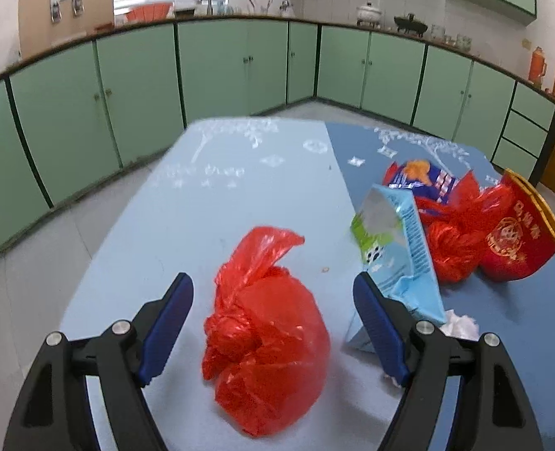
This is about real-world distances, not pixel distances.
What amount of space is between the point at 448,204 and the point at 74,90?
1301 millimetres

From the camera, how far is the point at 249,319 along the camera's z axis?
9.8 centimetres

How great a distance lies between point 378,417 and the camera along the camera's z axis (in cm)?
10.5

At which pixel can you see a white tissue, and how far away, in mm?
[460,322], 112 mm

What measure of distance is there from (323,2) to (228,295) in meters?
3.068

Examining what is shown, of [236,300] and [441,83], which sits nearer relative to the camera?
[236,300]

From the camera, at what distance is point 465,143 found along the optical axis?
4.937 feet

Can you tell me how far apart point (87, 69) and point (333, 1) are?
2.475 metres

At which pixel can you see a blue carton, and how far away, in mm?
(401, 256), 149 mm

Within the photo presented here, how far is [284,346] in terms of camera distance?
0.087 metres

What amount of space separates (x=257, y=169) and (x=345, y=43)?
2.105m

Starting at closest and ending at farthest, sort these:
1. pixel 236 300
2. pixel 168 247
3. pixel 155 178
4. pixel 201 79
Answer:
1. pixel 236 300
2. pixel 168 247
3. pixel 155 178
4. pixel 201 79

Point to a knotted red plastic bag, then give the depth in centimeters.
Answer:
[268, 339], 9.0 centimeters

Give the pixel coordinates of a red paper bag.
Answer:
[518,239]

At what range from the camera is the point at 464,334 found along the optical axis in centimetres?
10.4

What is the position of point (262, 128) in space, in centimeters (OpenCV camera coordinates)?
(-2.3, -14.7, 36.7)

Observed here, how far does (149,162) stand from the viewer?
4.243 feet

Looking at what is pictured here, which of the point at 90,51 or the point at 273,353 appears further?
the point at 90,51

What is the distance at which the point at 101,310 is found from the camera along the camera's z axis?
0.486 feet

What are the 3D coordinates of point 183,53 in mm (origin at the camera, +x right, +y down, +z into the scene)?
(-497, -903, 1061)

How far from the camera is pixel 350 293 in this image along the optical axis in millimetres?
171

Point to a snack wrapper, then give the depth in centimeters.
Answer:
(418,181), 22.7 centimeters
